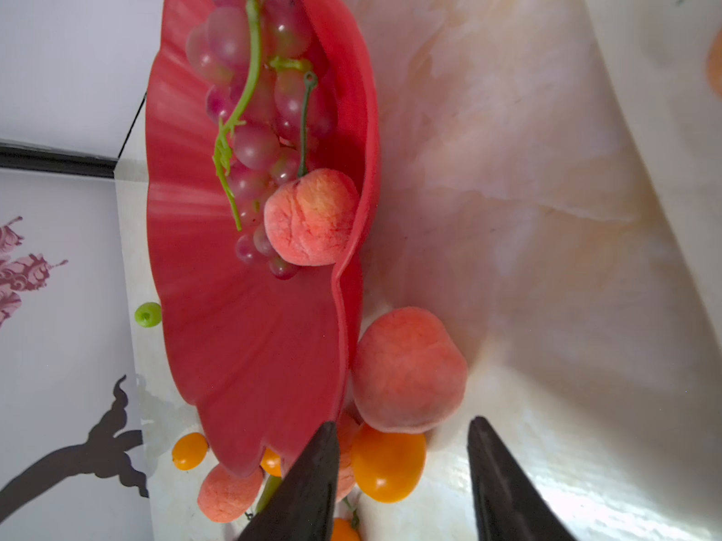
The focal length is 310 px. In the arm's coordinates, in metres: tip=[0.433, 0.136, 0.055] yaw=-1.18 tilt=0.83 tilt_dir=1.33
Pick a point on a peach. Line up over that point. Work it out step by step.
Peach: pixel (410, 364)
Where the gripper would land: (409, 428)
Error right in the picture ≈ -0.002 m
Error up in the picture ≈ 0.019 m
Picture right, in the arm's axes = (cos(yaw), sin(yaw)) = (cos(-1.18), sin(-1.18)) = (0.381, -0.925)
Picture up, in the arm's axes = (-sin(yaw), cos(yaw)) = (0.925, 0.381)
Move = error right × picture right + error up × picture up = -0.002 × (0.381, -0.925) + 0.019 × (0.925, 0.381) = (0.017, 0.009) m
Goal = tip + move = (0.433, 0.136) + (0.017, 0.009) = (0.450, 0.145) m
Length of the move = √(0.017² + 0.009²) = 0.019 m
Lined up to begin with (within 0.02 m)? 0.019 < 0.02, so yes
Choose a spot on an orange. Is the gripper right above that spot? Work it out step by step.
Orange: pixel (388, 457)
Where the gripper would land: (409, 428)
Error right in the picture ≈ -0.020 m
Error up in the picture ≈ -0.021 m
Picture right, in the arm's axes = (cos(yaw), sin(yaw)) = (cos(-1.18), sin(-1.18)) = (0.381, -0.925)
Picture up, in the arm's axes = (-sin(yaw), cos(yaw)) = (0.925, 0.381)
Move = error right × picture right + error up × picture up = -0.020 × (0.381, -0.925) + (-0.021) × (0.925, 0.381) = (-0.027, 0.010) m
Goal = tip + move = (0.433, 0.136) + (-0.027, 0.010) = (0.406, 0.146) m
Length of the move = √((-0.027)² + 0.010²) = 0.029 m
Lined up (within 0.02 m)? 0.029 ≥ 0.02, so no
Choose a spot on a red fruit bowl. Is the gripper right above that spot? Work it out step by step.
Red fruit bowl: pixel (260, 335)
Where the gripper would land: (409, 428)
Error right in the picture ≈ -0.148 m
Error up in the picture ≈ 0.001 m
Picture right, in the arm's axes = (cos(yaw), sin(yaw)) = (cos(-1.18), sin(-1.18)) = (0.381, -0.925)
Picture up, in the arm's axes = (-sin(yaw), cos(yaw)) = (0.925, 0.381)
Move = error right × picture right + error up × picture up = -0.148 × (0.381, -0.925) + 0.001 × (0.925, 0.381) = (-0.055, 0.137) m
Goal = tip + move = (0.433, 0.136) + (-0.055, 0.137) = (0.378, 0.273) m
Length of the move = √((-0.055)² + 0.137²) = 0.148 m
Lined up (within 0.02 m)? 0.148 ≥ 0.02, so no
